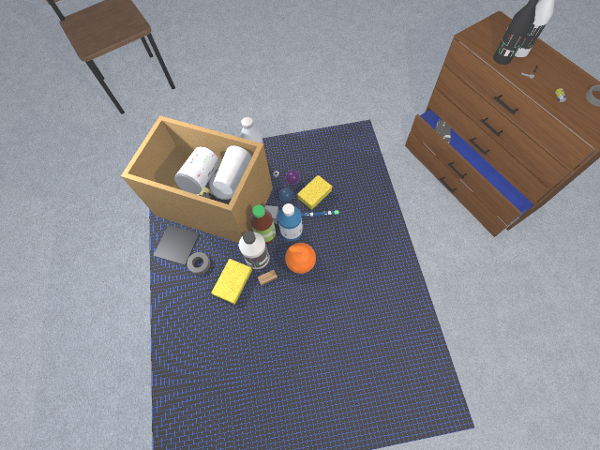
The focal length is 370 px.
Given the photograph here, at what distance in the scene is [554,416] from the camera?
1.664m

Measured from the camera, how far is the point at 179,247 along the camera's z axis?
3.499 feet

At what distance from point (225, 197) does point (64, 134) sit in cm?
204.4

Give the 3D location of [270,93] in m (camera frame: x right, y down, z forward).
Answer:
(-0.201, -0.897, 2.537)

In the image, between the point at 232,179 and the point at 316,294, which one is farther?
the point at 316,294

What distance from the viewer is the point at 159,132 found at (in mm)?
996

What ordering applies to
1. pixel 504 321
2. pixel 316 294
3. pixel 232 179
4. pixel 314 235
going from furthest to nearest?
pixel 504 321 → pixel 314 235 → pixel 316 294 → pixel 232 179

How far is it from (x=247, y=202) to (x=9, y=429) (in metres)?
1.752

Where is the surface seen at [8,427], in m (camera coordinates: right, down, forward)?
(-1.353, 0.939, 1.731)

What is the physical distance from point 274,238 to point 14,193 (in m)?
2.074

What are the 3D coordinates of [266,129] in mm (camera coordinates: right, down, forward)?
(-215, -615, 2406)

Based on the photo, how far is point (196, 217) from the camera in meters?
1.001

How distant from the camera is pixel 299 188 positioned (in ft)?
3.732

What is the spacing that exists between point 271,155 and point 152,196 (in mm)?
398

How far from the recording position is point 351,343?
0.941 meters

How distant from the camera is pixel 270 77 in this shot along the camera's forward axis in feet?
8.527

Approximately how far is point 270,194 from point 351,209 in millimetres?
247

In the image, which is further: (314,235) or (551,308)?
(551,308)

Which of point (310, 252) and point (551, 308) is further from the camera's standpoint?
point (551, 308)

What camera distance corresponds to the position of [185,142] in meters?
1.054

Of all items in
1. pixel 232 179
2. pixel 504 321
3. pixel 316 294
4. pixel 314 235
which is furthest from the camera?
pixel 504 321

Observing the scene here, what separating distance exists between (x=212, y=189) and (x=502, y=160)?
1.468 metres

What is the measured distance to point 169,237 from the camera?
108.0cm
